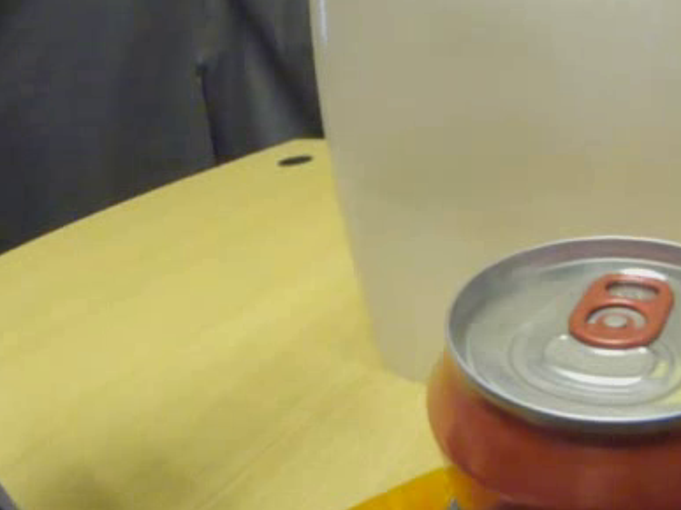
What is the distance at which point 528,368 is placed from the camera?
0.263ft

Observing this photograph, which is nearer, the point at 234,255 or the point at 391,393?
the point at 391,393

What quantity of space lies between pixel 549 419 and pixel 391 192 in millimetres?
184

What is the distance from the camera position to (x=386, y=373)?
11.84 inches

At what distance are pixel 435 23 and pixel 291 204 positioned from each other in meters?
0.450

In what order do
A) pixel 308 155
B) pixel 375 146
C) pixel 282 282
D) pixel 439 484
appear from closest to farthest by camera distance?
pixel 439 484 → pixel 375 146 → pixel 282 282 → pixel 308 155

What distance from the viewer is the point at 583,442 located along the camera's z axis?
7.0 centimetres

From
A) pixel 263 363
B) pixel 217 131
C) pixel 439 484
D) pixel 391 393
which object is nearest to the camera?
pixel 439 484

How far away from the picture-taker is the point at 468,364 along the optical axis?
84mm

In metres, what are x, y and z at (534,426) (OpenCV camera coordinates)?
(0.026, 0.029, 0.074)

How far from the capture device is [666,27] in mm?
146

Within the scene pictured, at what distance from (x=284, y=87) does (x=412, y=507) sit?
1028 mm

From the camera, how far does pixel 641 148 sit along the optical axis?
17.1cm

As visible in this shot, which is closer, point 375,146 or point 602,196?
point 602,196

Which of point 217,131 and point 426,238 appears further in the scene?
point 217,131

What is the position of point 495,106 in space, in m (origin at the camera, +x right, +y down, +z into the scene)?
(0.055, -0.062, 0.194)

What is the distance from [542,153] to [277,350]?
220mm

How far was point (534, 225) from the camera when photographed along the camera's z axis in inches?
8.25

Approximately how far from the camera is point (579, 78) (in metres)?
0.170

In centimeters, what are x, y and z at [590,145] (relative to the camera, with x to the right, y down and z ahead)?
(8.7, -4.5, 18.0)

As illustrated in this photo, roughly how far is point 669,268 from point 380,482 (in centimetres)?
17.7

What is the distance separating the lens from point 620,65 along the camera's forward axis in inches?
6.30

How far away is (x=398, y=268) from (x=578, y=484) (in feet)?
0.639
